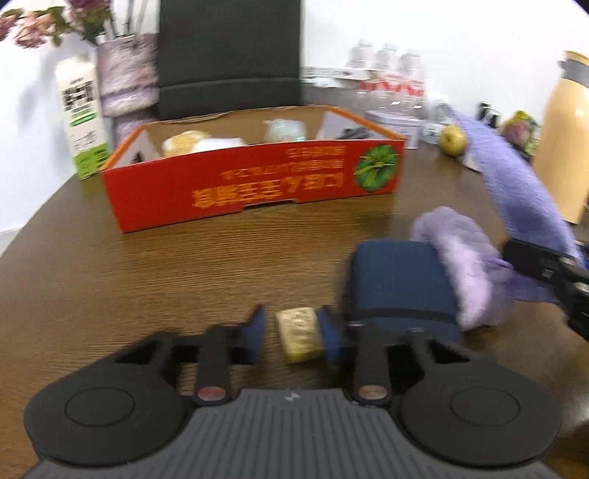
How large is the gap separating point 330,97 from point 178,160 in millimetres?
358

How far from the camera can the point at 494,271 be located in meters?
0.142

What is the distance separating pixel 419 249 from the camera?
0.587 ft

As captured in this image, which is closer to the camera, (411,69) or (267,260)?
(267,260)

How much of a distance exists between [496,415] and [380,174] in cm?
29.6

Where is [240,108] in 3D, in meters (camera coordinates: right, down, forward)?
(-0.092, -0.240, 0.435)

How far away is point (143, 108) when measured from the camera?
1.301 feet

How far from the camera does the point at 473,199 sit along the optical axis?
33.5 cm

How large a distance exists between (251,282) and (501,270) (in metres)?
0.177

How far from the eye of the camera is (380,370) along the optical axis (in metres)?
0.069

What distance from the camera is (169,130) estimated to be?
0.396 metres

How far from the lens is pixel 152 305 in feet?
0.587

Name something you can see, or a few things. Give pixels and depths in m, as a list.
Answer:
- navy pouch (398, 280): 0.158 m
- small gold bar (300, 334): 0.152 m
- worktop (147, 280): 0.199 m

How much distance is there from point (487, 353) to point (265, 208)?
247mm

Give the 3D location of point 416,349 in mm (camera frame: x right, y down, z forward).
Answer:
(40, 34, 78)

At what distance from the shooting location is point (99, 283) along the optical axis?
0.192 meters

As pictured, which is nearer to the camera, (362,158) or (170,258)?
(170,258)
